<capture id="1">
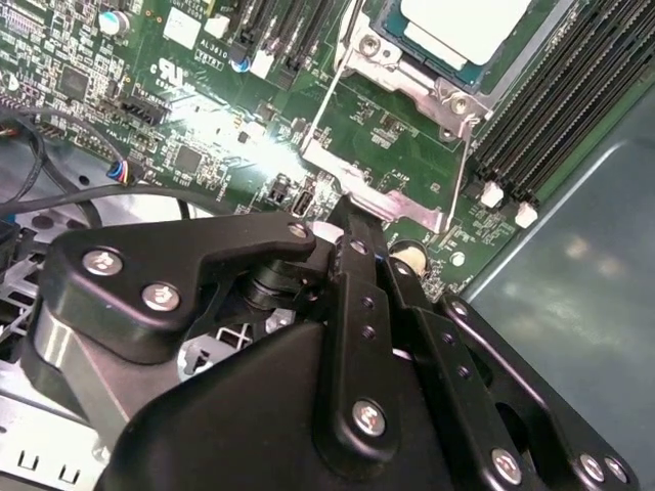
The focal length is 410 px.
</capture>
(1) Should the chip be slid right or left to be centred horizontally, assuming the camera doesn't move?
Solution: Right.
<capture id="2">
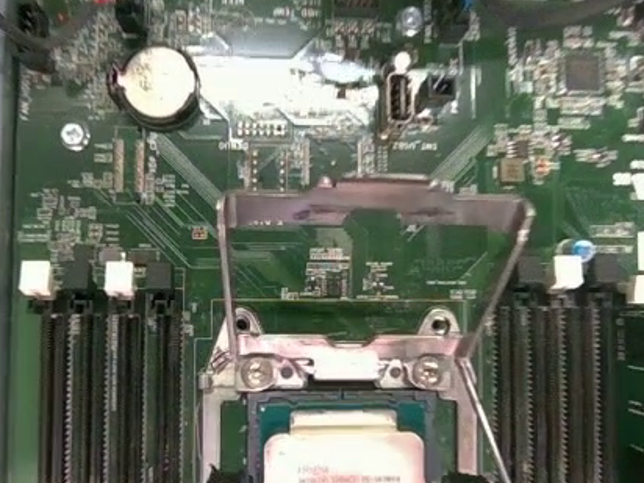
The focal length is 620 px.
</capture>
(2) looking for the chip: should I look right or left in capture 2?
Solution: Right.
